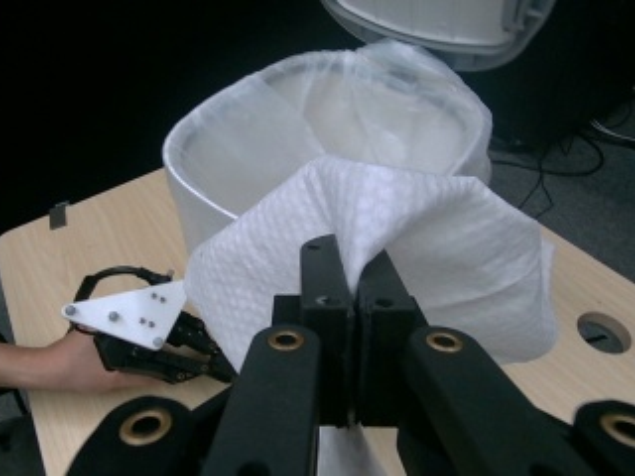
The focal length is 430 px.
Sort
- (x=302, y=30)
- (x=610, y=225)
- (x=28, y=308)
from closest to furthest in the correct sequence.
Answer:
1. (x=28, y=308)
2. (x=302, y=30)
3. (x=610, y=225)

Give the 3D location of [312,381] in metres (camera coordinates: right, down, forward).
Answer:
(-0.001, 0.020, 0.060)

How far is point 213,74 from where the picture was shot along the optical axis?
1327 mm

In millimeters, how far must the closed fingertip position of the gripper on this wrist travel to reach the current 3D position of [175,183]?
181

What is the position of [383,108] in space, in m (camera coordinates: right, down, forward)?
(0.054, -0.107, 0.357)

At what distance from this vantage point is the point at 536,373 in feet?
1.40

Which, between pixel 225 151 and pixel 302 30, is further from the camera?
pixel 302 30

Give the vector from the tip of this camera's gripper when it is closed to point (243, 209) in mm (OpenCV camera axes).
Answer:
(-65, -30, 242)

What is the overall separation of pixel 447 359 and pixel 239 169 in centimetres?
29.8

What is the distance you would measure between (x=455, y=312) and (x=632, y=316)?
44.3 centimetres

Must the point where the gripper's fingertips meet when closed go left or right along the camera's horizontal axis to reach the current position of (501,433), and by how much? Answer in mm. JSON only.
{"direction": "right", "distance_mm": 19}

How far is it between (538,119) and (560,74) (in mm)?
194

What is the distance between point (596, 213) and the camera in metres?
1.57

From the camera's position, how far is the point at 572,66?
1.49 m

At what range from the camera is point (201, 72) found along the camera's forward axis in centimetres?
130.1

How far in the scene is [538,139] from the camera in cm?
173.1

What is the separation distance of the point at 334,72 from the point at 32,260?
17.61 inches

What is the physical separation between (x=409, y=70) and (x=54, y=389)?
0.41 meters

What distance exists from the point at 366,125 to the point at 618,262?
1.40 meters

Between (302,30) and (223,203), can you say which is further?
(302,30)

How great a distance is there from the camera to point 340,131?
15.35 inches

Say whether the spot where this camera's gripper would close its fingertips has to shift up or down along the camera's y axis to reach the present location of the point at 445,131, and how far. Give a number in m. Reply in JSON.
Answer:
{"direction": "up", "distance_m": 0.086}

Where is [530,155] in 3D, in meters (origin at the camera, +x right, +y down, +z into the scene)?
(0.868, -0.337, 1.802)

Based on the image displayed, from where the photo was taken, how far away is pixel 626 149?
182.2 cm

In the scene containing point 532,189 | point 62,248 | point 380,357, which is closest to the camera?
point 380,357

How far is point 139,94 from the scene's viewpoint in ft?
4.02

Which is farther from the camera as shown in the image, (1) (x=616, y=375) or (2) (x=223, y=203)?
(1) (x=616, y=375)
